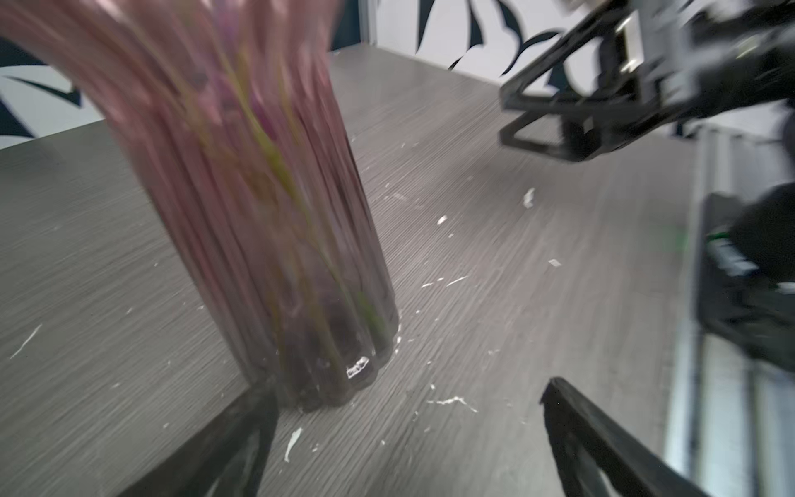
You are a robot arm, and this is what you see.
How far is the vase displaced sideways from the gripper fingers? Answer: Left by 61 millimeters.
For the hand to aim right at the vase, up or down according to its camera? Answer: Up.
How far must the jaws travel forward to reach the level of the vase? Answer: Roughly 37 millimeters.
